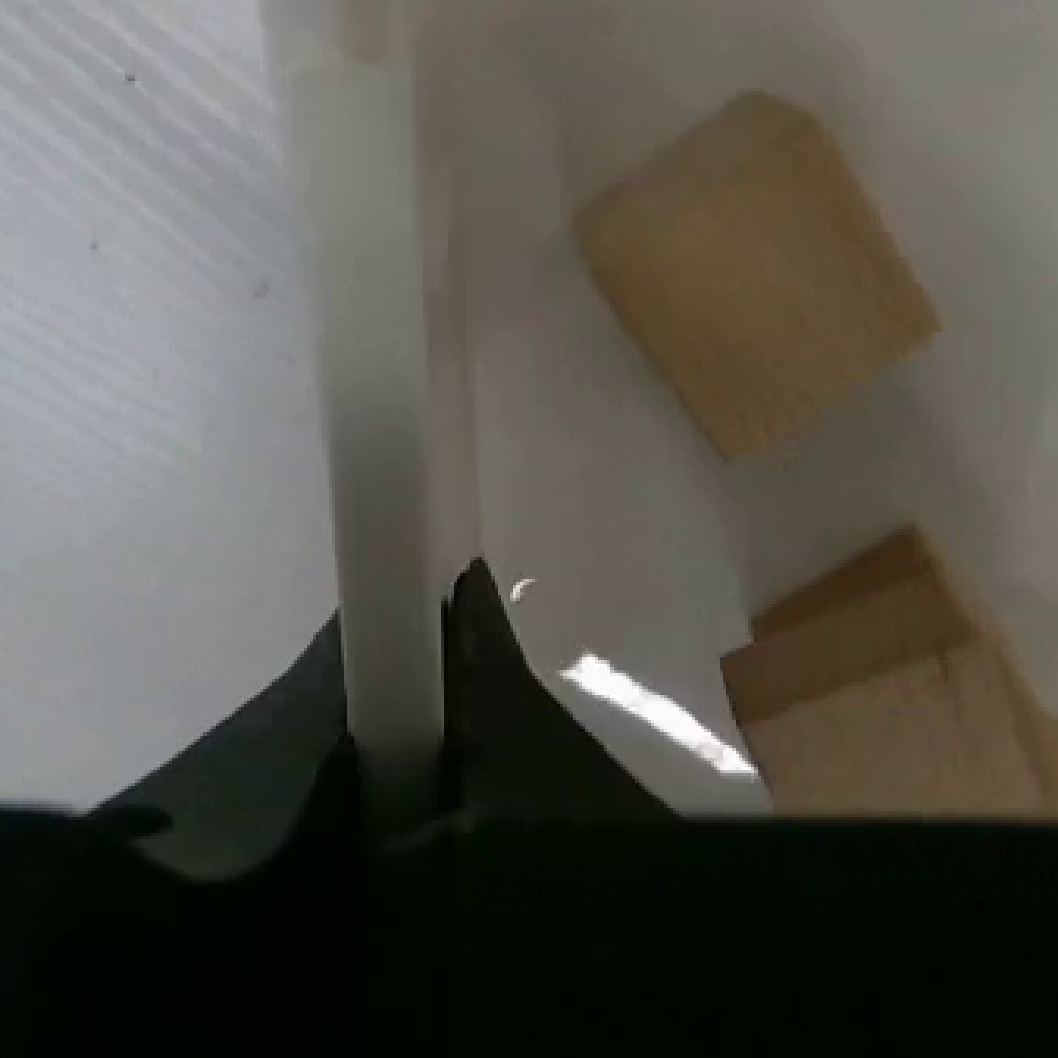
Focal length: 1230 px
<question>As a diptych made by cutting this image in two, which panel shows the small tan cube at (740,251), left or right? Format: JSON</question>
<answer>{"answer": "right"}</answer>
<question>Does the small tan cube at (740,251) fall inside the left half of the frame? Format: JSON</question>
<answer>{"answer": "no"}</answer>
